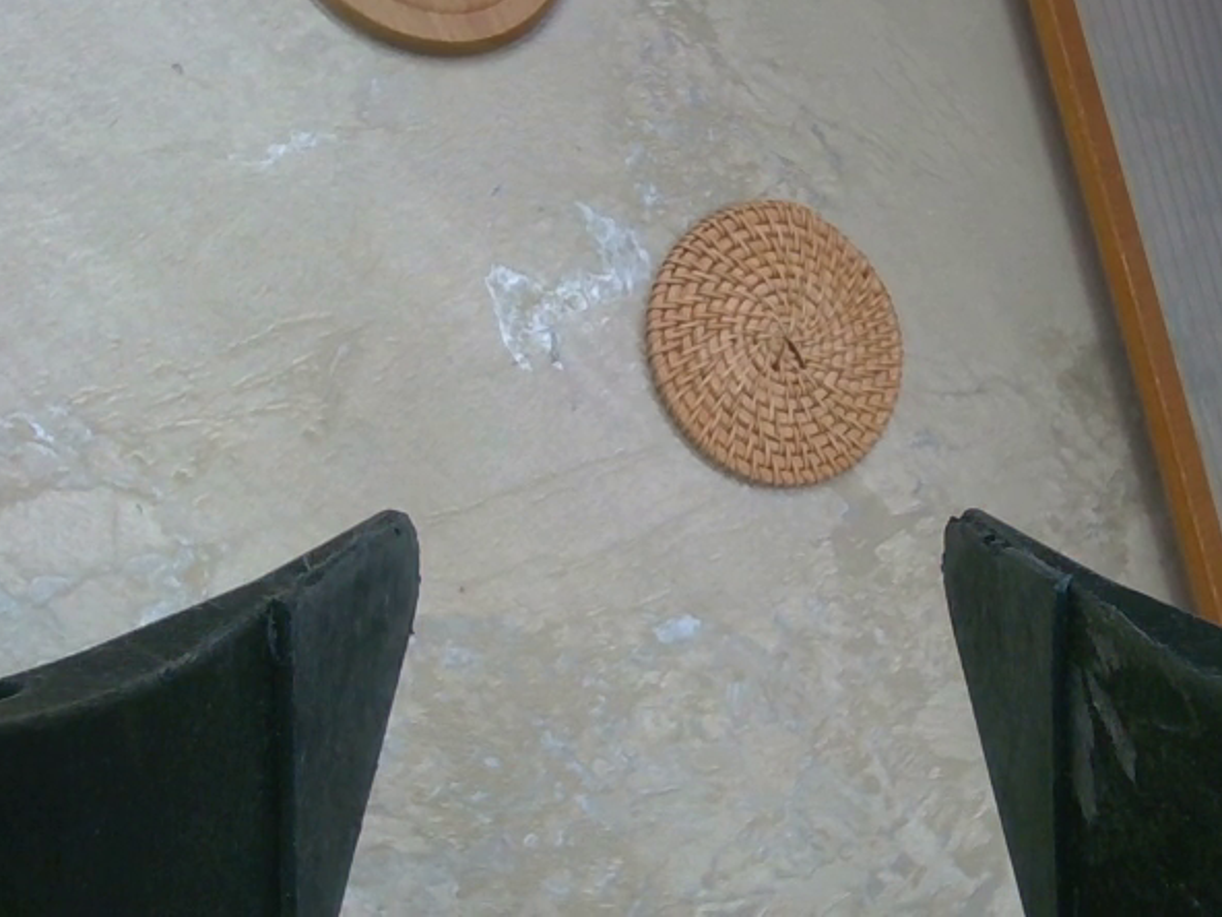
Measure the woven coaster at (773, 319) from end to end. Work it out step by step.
Actual span ≈ 9.8 cm
Endpoints: (696, 228), (852, 463)
Span in the image = sqrt((852 - 696)^2 + (463 - 228)^2) = 282 px
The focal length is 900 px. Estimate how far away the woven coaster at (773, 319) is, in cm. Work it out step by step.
Distance = focal length * actual span / span in the image = 900 * 9.8 / 282 = 31.3 cm
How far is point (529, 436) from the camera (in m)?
0.28
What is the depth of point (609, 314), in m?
0.29
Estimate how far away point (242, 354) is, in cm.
25.0
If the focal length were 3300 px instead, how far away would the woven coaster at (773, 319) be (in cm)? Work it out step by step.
Distance = focal length * actual span / span in the image = 3300 * 9.8 / 282 = 114.7 cm
